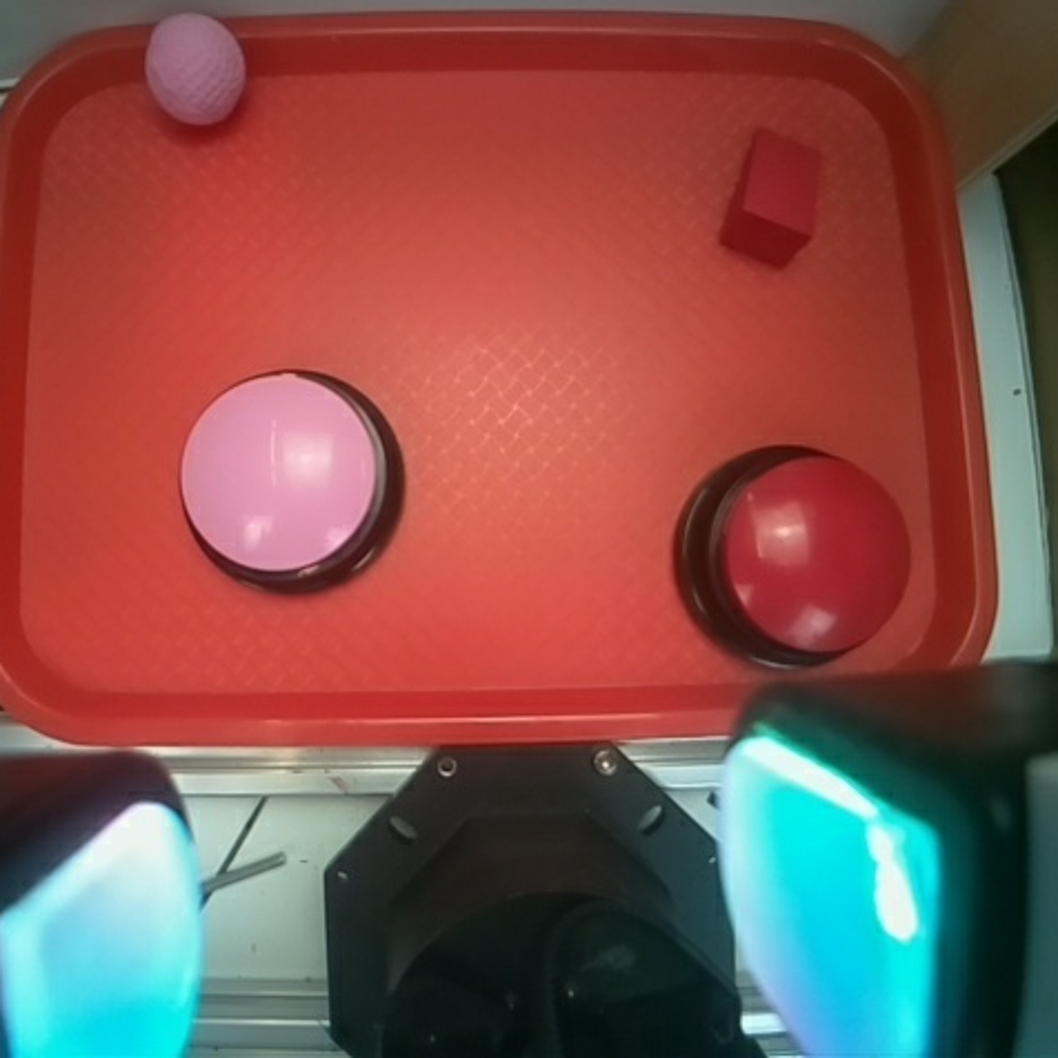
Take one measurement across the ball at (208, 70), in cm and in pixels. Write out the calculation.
True span ≈ 4.2 cm
Endpoints: (145, 70), (245, 70)
Apparent span = 245 − 145 = 100 px
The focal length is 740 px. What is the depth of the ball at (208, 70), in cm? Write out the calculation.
Distance from the camera = focal length × true span ÷ apparent span = 740 × 4.2 ÷ 100 = 31.1 cm
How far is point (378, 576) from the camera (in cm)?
29.5
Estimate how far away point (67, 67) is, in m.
0.306
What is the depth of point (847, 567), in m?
0.258
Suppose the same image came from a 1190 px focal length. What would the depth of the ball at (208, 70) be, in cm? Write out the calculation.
Distance from the camera = focal length × true span ÷ apparent span = 1190 × 4.2 ÷ 100 = 50.0 cm
